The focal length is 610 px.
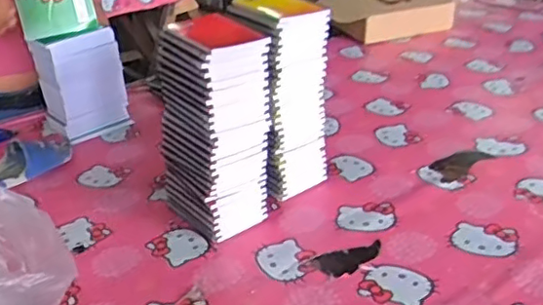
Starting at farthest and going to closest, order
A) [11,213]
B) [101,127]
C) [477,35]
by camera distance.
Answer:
[477,35]
[101,127]
[11,213]

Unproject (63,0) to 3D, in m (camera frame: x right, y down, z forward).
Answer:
(-0.384, -0.281, 1.107)

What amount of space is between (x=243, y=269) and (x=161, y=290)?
0.110m

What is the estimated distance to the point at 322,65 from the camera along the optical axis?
34.54 inches

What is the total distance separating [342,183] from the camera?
994mm

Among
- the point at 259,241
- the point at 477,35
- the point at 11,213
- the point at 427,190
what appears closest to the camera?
the point at 11,213

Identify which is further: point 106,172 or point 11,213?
point 106,172

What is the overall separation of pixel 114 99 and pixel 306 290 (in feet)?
2.046

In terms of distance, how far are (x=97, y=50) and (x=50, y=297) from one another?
57.7 centimetres

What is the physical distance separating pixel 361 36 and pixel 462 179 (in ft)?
2.407

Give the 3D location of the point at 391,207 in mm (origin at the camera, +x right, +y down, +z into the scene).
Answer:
(180, 82, 928)

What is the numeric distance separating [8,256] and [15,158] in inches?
14.49

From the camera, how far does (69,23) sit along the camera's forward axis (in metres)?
1.122

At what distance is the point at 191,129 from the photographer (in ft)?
2.586

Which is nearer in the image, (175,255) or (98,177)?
(175,255)

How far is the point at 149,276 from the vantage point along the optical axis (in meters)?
0.801

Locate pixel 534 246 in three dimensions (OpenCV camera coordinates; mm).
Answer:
(353, 126, 837)

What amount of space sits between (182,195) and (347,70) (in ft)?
2.346

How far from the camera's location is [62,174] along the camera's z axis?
3.438ft

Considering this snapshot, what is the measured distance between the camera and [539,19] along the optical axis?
1.736 meters

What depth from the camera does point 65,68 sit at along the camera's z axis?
1.099 m

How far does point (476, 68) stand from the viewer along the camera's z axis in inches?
57.20

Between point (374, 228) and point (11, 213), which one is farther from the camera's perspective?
point (374, 228)
